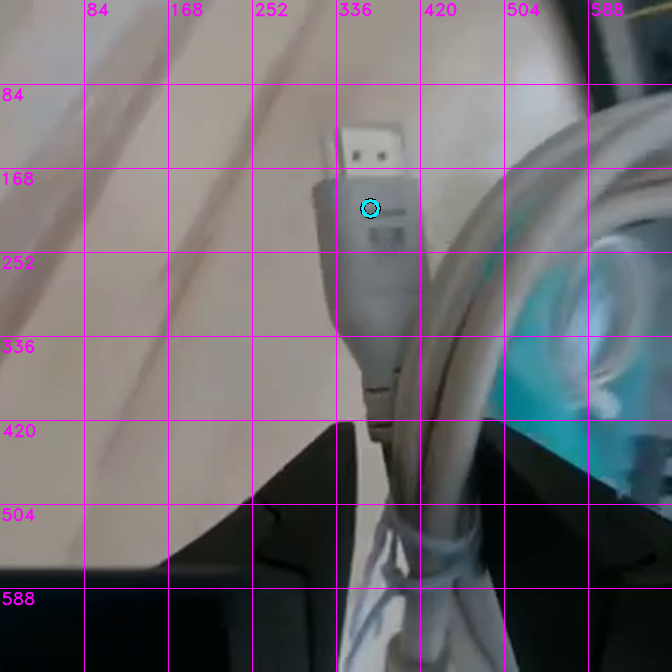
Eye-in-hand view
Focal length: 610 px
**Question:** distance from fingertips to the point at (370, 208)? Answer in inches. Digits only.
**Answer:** 1.6

